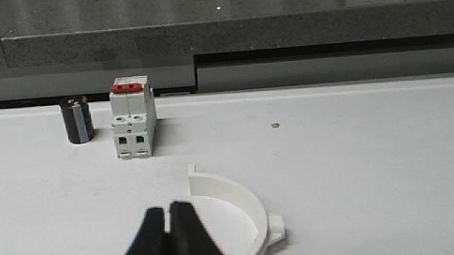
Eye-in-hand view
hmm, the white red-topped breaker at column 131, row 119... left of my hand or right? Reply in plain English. Left, no doubt.
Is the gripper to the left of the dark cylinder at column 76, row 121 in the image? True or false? False
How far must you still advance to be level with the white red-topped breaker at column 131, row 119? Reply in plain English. 12.8 inches.
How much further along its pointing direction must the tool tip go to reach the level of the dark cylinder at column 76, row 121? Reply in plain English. The dark cylinder at column 76, row 121: 14.3 inches.
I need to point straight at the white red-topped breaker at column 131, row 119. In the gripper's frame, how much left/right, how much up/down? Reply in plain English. You'd move 1.5 inches left and 3.7 inches down.
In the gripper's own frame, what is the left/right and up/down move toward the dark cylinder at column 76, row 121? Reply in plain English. Shift 4.0 inches left and 4.3 inches down.
